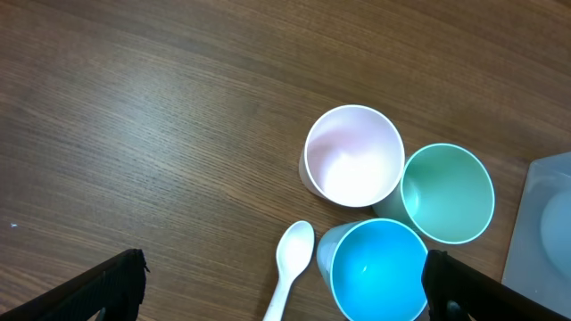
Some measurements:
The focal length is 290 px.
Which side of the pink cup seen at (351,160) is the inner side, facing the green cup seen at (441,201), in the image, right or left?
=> right
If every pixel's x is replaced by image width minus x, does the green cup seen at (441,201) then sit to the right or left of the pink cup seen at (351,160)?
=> left
